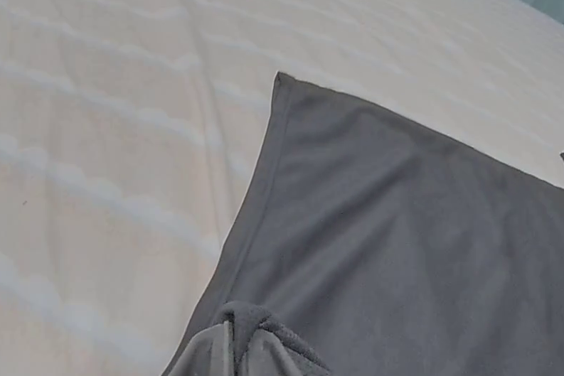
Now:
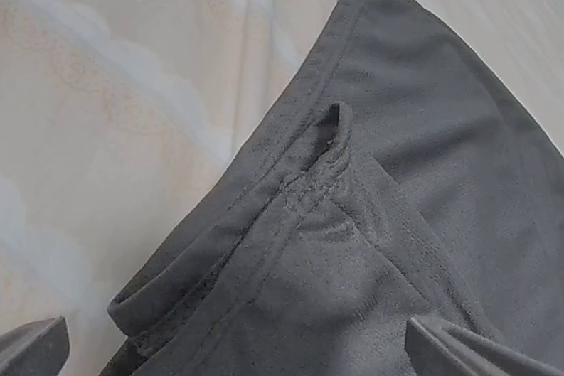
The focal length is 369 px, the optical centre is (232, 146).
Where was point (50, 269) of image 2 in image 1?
[129, 346]
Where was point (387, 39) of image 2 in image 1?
[313, 130]
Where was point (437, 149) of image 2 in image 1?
[368, 199]
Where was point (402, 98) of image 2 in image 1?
[333, 172]
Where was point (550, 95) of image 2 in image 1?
[478, 108]
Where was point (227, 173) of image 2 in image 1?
[220, 262]
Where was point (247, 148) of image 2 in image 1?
[228, 243]
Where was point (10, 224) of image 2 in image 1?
[98, 327]
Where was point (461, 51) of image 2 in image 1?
[378, 113]
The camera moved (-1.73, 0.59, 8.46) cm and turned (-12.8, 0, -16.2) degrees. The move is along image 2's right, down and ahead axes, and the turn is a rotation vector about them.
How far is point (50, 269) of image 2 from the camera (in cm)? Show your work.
Match in image 1: (129, 346)
Lens distortion: too large to triangulate
Depth by eye ≈ 10.5 cm
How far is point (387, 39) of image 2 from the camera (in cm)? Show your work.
Match in image 1: (313, 130)
Lens distortion: too large to triangulate
Depth by eye ≈ 21.4 cm
